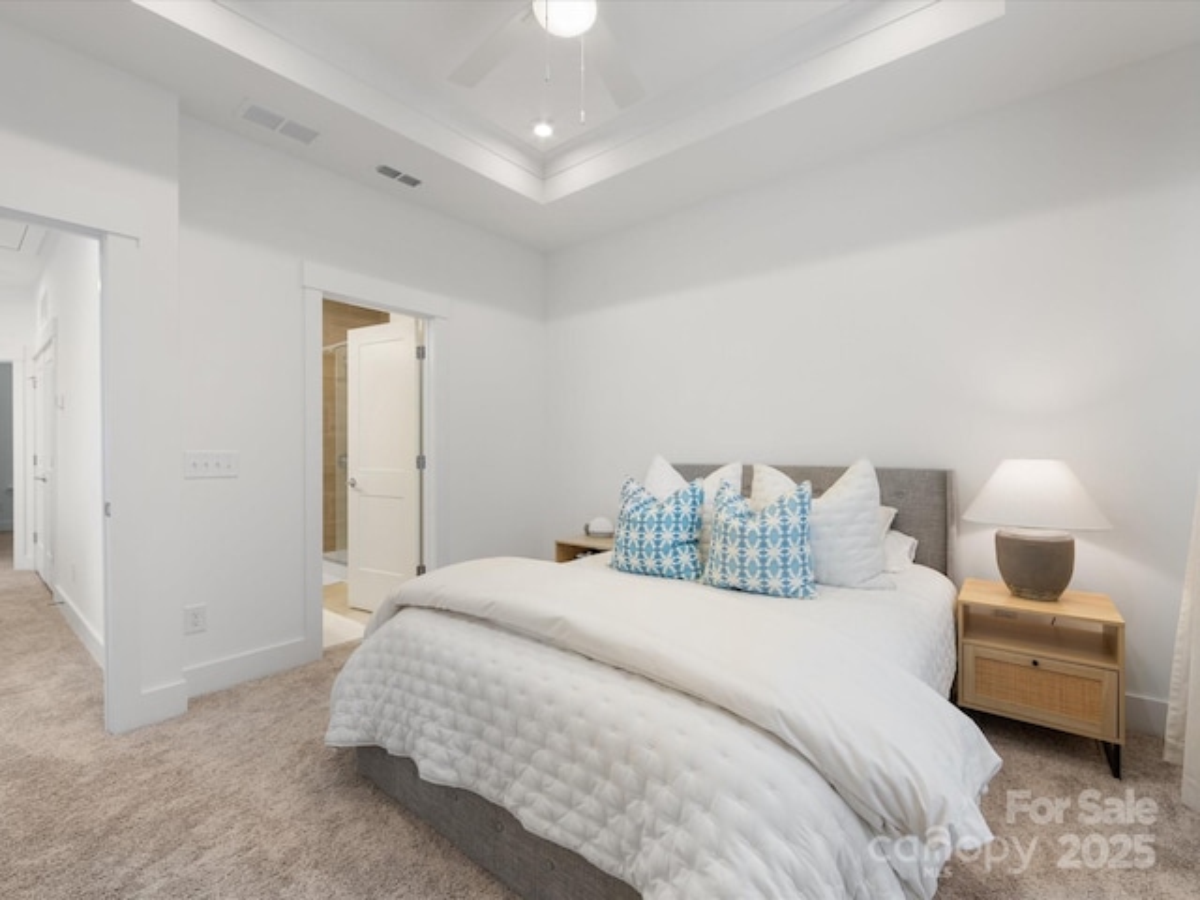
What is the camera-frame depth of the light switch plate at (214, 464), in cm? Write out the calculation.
Edge pixels: (184, 464), (239, 464)
Physical span parallel to the image plane ≈ 25.4 cm
Apparent span = 239 - 184 = 55 px
Focal length ≈ 570 px
Depth = focal length × physical span / apparent span = 570 × 25.4 / 55 = 263.2 cm
